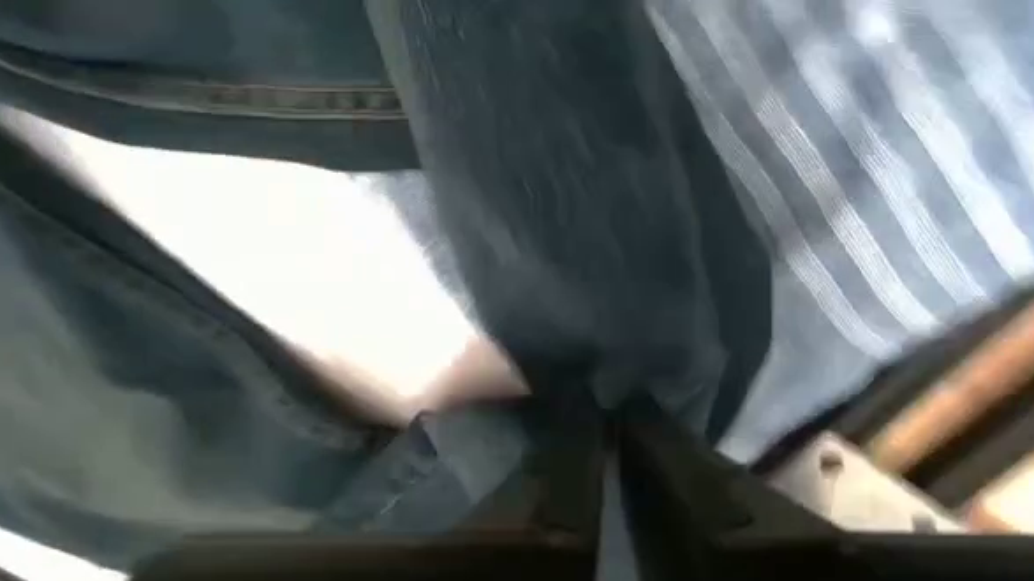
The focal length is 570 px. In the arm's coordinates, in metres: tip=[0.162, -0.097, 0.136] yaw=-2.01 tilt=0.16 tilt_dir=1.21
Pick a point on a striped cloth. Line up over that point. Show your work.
Striped cloth: pixel (908, 117)
Going straight down, the gripper lands at: (629, 268)
Offset right in the image ≈ 0.080 m
Offset up in the image ≈ 0.052 m
Image right, in the arm's axes = (cos(yaw), sin(yaw)) = (cos(-2.01), sin(-2.01)) = (-0.425, -0.905)
Image up, in the arm's axes = (-sin(yaw), cos(yaw)) = (0.905, -0.425)
Move = offset right × image right + offset up × image up = 0.080 × (-0.425, -0.905) + 0.052 × (0.905, -0.425) = (0.013, -0.095) m
Goal = tip + move = (0.162, -0.097) + (0.013, -0.095) = (0.175, -0.192) m
Length of the move = √(0.013² + (-0.095)²) = 0.096 m
Lined up to begin with (within 0.02 m)? 0.096 ≥ 0.02, so no
